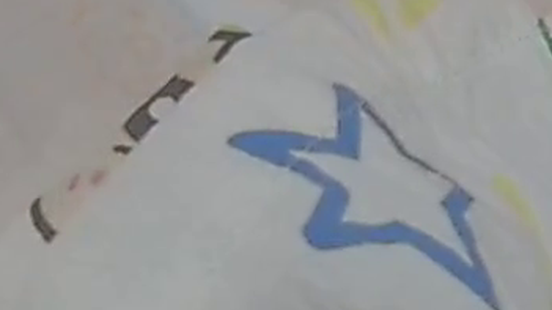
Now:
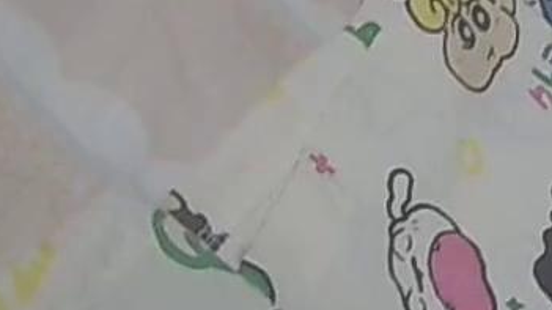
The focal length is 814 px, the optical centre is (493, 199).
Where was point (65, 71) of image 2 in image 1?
out of view
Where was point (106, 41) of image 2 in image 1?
out of view
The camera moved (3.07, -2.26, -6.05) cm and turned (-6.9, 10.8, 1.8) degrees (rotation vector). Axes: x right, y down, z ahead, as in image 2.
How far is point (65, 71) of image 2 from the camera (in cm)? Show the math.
Match in image 1: out of view, so can't triangulate
Estimated depth ≈ 18.4 cm
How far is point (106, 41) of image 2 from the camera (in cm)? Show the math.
Match in image 1: out of view, so can't triangulate
Estimated depth ≈ 19.4 cm
